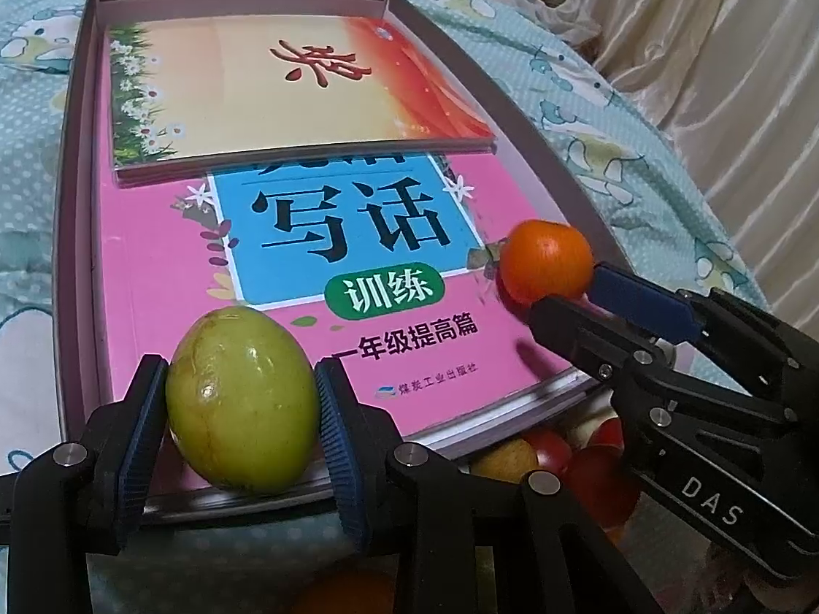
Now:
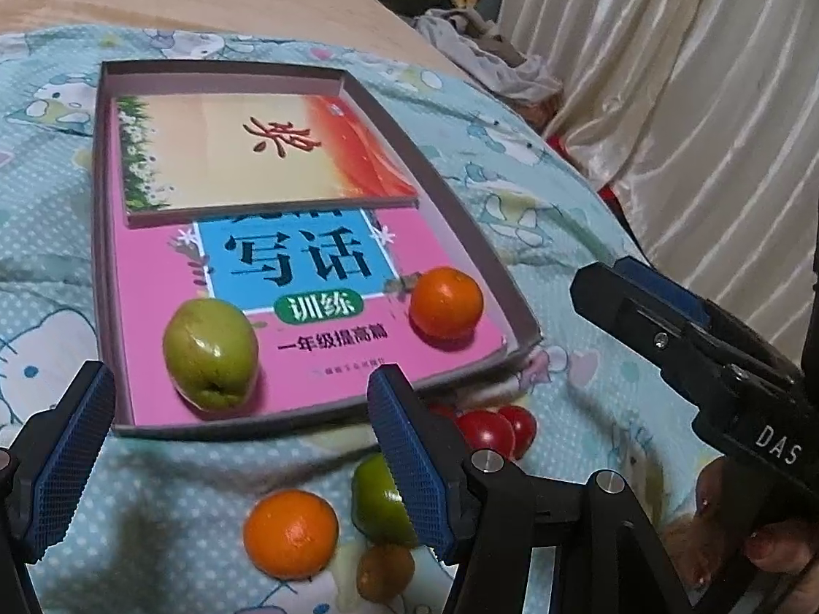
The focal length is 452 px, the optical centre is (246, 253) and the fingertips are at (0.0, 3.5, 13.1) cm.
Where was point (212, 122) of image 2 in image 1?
[230, 47]
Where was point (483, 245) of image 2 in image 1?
[582, 200]
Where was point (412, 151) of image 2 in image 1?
[483, 82]
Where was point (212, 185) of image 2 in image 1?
[230, 125]
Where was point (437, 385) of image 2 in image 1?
[554, 398]
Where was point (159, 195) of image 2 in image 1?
[160, 140]
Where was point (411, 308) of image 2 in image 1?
[503, 281]
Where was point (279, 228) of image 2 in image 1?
[325, 179]
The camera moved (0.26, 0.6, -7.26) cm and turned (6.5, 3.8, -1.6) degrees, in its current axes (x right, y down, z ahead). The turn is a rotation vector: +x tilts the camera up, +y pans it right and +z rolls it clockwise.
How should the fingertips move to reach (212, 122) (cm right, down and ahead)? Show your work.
Match in image 1: (230, 47)
Lens distortion: too large to triangulate
Estimated depth ~ 32.6 cm
Right of the camera ~ -2.5 cm
Down from the camera ~ -9.8 cm
From the fingertips = (right, down, depth) - fingertips = (-2.5, -9.8, 32.6) - (0.0, 3.5, 13.1) = (-2.5, -13.3, 19.5) cm
Between the fingers? no
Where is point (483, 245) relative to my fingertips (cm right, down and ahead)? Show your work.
Match in image 1: (582, 200)
Lens distortion: too large to triangulate
Estimated depth ~ 25.7 cm
Right of the camera ~ 15.0 cm
Down from the camera ~ -0.5 cm
From the fingertips = (right, down, depth) - fingertips = (15.0, -0.5, 25.7) - (0.0, 3.5, 13.1) = (15.0, -4.0, 12.6) cm
Between the fingers? no
